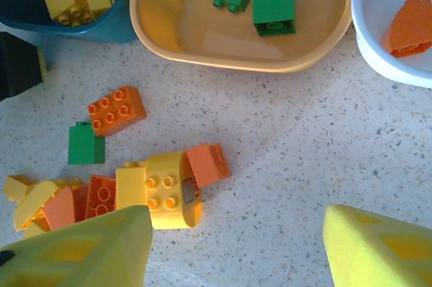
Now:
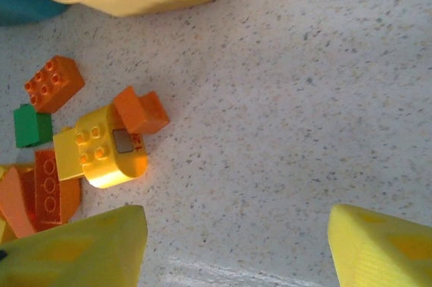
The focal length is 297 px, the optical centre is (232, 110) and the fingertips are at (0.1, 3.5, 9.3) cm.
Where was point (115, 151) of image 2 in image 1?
[183, 202]
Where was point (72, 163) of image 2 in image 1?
[133, 199]
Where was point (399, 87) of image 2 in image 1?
out of view
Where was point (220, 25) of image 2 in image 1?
[297, 98]
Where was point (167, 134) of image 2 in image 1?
[226, 187]
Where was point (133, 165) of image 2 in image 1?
[193, 214]
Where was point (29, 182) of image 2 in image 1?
[80, 204]
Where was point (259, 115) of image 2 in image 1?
[321, 192]
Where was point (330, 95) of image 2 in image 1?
[392, 191]
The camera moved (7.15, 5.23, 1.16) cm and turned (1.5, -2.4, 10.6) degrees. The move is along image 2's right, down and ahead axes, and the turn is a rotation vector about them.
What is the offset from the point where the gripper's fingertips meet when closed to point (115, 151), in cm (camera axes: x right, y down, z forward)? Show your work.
Match in image 1: (183, 202)
Lens distortion: small
With the camera's turn undone = (183, 202) rotated by (-1.5, 2.4, -10.6) degrees = (214, 216)
Disparity in x = 214 - 115 = 99 px
Pixels from centre = 214 - 232 = -18 px
Depth = (focal length * move right - pixels from centre * move ahead) / disparity = (297 * 7.15 - (-18) * 1.16) / 99 = (2123.55 - (-20.88)) / 99 = 2144.43 / 99 = 21.7 cm
Right of the camera = (x - centre x) * depth / focal length = (115 - 232) * 21.7 / 297 = -8.5 cm
Down from the camera = (y - centre y) * depth / focal length = (151 - 110) * 21.7 / 297 = 3.0 cm
From the fingertips = (right, down, depth) - fingertips = (-8.5, 3.0, 21.7) - (0.1, 3.5, 9.3) = (-8.6, -0.5, 12.4) cm
Between the fingers? no
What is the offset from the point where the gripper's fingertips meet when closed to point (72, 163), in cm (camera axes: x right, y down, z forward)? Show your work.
Match in image 1: (133, 199)
Lens distortion: small
With the camera's turn undone = (133, 199) rotated by (-1.5, 2.4, -10.6) degrees = (164, 222)
Disparity in x = 164 - 72 = 92 px
Pixels from centre = 164 - 232 = -68 px
Depth = (focal length * move right - pixels from centre * move ahead) / disparity = (297 * 7.15 - (-68) * 1.16) / 92 = (2123.55 - (-78.88)) / 92 = 2202.43 / 92 = 23.9 cm
Right of the camera = (x - centre x) * depth / focal length = (72 - 232) * 23.9 / 297 = -12.9 cm
Down from the camera = (y - centre y) * depth / focal length = (163 - 110) * 23.9 / 297 = 4.3 cm
From the fingertips = (right, down, depth) - fingertips = (-12.9, 4.3, 23.9) - (0.1, 3.5, 9.3) = (-13.0, 0.8, 14.6) cm
Between the fingers? no
